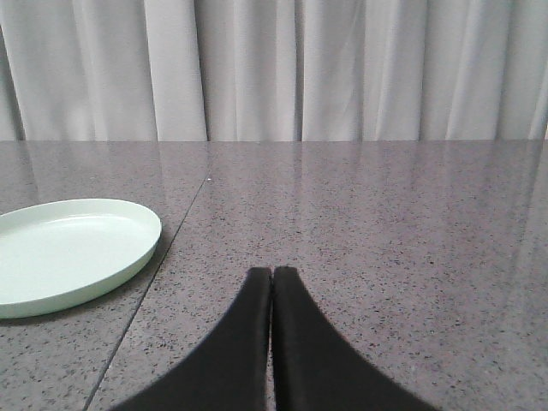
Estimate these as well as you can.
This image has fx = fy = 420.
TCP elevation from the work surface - 0.121 m
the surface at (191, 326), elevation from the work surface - 0.000 m
